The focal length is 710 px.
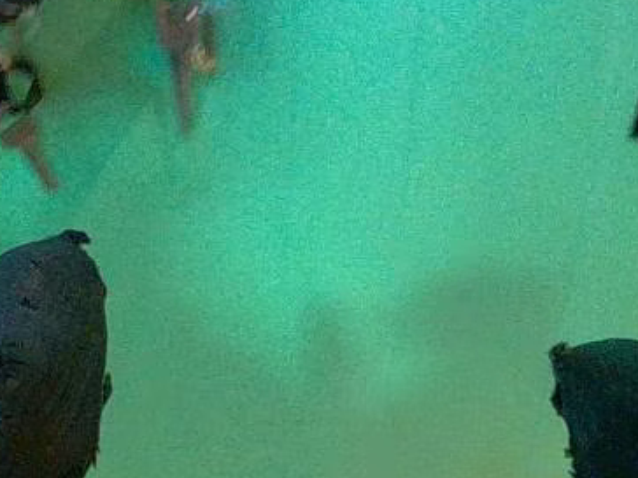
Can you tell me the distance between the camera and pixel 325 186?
302 mm

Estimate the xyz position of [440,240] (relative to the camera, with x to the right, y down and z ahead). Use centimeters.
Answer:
(5.1, 0.1, 30.1)

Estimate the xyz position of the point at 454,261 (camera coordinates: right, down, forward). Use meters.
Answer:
(0.057, 0.010, 0.303)

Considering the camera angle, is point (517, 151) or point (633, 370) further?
point (517, 151)

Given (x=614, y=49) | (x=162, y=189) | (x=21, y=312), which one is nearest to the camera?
(x=21, y=312)

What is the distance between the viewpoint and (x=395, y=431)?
335 millimetres

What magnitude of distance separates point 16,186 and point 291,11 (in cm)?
15.2

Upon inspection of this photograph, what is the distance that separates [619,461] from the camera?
8.4 centimetres

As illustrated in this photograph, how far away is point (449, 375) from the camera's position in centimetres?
32.0

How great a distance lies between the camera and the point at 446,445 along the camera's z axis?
0.33 meters

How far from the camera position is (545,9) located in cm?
26.5

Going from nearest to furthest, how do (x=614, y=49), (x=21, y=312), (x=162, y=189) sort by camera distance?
(x=21, y=312) < (x=614, y=49) < (x=162, y=189)

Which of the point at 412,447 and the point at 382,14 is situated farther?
the point at 412,447

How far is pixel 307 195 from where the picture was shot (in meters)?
0.30

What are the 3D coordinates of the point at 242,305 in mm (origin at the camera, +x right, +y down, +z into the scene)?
(-36, 32, 327)

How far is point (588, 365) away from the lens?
0.09 metres

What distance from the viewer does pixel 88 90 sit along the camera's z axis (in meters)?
0.30

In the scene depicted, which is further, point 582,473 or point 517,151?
point 517,151

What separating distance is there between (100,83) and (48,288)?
0.783ft

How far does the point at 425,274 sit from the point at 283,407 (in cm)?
9.9

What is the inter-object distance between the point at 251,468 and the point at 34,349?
0.31 meters

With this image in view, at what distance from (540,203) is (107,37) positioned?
190mm

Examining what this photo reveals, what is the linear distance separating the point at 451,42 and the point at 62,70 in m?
0.16
